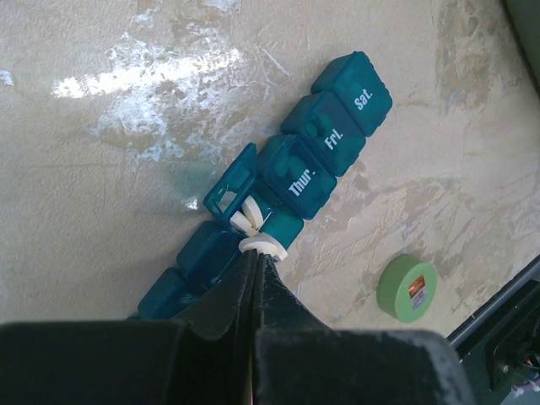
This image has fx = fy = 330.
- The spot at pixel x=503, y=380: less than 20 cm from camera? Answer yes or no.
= No
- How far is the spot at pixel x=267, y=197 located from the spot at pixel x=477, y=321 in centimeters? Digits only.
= 32.1
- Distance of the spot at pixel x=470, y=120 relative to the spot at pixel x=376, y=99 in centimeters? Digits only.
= 14.0
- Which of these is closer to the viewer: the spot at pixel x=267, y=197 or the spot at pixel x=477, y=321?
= spot at pixel x=267, y=197
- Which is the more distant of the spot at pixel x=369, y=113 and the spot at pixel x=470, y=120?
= spot at pixel x=470, y=120
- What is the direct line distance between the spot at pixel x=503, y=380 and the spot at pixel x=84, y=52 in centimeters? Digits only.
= 51.2
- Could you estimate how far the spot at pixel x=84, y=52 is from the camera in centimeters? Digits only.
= 12.7
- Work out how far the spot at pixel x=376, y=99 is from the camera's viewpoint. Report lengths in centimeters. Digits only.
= 17.9
